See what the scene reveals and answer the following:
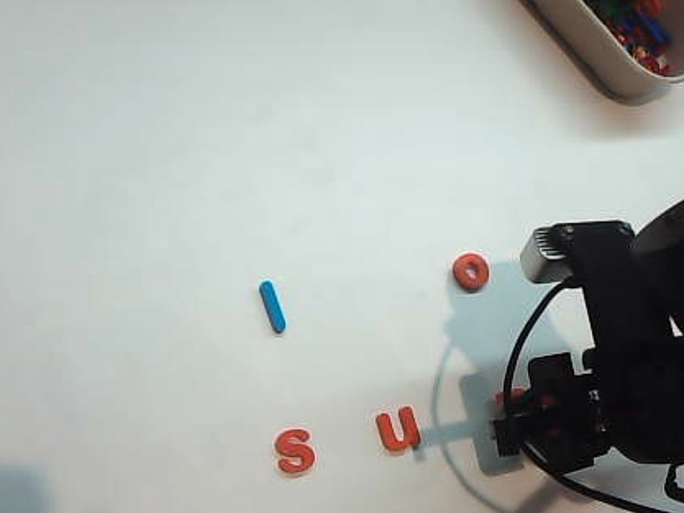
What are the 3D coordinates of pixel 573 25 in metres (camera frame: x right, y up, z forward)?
(0.180, 0.180, 0.572)

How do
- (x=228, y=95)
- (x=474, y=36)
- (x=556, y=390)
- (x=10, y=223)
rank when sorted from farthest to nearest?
(x=474, y=36), (x=228, y=95), (x=10, y=223), (x=556, y=390)

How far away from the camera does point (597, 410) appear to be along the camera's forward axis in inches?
14.03

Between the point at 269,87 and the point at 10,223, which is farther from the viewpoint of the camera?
the point at 269,87

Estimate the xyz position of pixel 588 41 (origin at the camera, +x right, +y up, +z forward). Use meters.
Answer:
(0.190, 0.167, 0.567)

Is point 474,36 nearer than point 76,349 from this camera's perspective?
No

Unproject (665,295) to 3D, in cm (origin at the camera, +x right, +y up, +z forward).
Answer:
(13.0, -1.6, 28.9)

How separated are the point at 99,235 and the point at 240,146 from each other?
0.10 meters

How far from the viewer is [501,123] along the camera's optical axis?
21.53 inches

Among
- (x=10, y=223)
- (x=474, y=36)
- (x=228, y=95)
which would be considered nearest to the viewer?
(x=10, y=223)

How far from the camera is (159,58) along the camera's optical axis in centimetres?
49.3

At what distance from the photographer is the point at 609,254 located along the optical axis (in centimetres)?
37.4

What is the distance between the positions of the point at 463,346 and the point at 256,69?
0.752 ft

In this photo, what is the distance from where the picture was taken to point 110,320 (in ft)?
1.38

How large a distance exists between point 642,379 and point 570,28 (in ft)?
1.12

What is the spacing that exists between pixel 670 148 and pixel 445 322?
0.864 feet

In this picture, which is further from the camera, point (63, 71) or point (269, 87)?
point (269, 87)

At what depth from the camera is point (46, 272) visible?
422 mm

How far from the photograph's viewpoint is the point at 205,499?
396 mm

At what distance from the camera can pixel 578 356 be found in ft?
1.60

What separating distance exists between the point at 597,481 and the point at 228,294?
256 millimetres

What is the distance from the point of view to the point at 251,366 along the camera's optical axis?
0.43 metres

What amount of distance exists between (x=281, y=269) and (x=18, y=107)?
176mm
